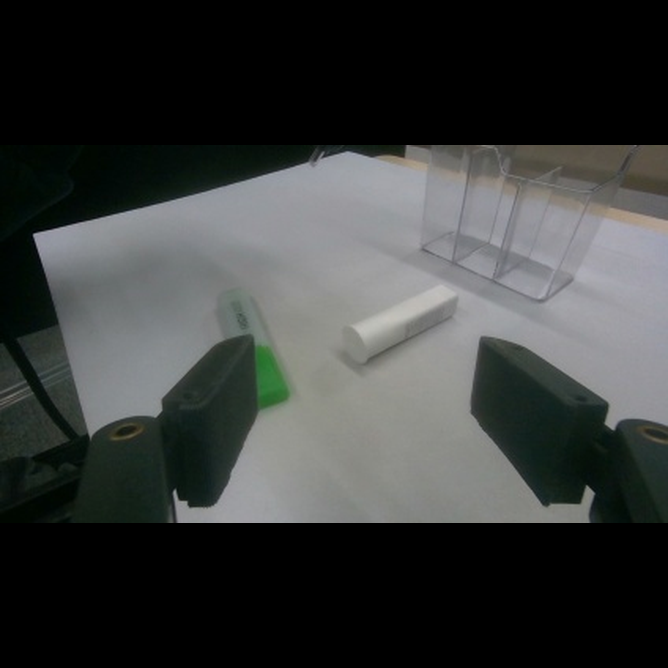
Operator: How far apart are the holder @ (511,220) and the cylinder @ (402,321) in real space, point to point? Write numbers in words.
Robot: Five inches.
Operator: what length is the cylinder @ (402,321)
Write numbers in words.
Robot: Four inches.
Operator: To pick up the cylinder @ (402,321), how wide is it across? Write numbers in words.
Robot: One inch.
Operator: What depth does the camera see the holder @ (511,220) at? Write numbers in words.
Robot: Ten inches.
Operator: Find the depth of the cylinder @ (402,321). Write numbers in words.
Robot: Nine inches.
